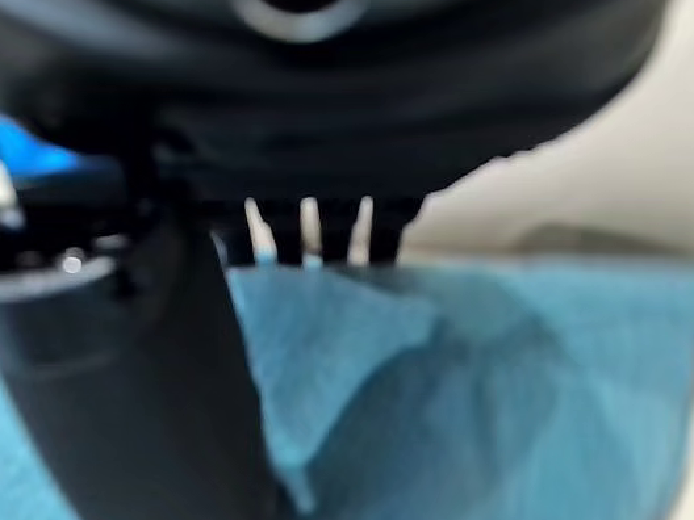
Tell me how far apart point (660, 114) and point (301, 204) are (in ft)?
0.552

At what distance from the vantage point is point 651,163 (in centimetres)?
18.0

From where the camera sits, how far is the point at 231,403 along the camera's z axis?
6.5 centimetres

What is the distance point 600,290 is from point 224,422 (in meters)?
0.108

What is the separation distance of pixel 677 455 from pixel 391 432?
0.073 meters

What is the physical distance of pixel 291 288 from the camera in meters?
0.128

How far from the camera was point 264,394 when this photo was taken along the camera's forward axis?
98mm

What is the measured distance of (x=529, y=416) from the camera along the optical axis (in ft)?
0.340

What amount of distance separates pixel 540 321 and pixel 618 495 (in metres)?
0.045

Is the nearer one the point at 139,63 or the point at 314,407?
the point at 139,63

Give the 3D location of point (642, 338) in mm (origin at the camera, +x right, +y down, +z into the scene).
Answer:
(81, 22, 112)

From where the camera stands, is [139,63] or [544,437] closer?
[139,63]

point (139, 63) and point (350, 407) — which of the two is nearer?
point (139, 63)

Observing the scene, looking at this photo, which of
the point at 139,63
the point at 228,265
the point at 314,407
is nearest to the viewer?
the point at 139,63

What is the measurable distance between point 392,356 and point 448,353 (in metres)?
0.017

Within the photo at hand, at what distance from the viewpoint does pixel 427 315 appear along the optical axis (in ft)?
0.354

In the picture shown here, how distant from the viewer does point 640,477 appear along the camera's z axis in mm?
99

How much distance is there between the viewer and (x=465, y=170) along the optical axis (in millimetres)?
69

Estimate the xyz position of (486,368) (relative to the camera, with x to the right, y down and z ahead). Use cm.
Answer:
(3.8, 2.9, 10.8)

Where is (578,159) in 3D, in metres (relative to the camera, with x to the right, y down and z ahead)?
(0.111, -0.048, 0.198)

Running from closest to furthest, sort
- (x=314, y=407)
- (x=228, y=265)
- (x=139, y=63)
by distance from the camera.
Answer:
(x=139, y=63), (x=314, y=407), (x=228, y=265)

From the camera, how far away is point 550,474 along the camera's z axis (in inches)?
3.85

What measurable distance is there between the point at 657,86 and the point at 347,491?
0.203 m
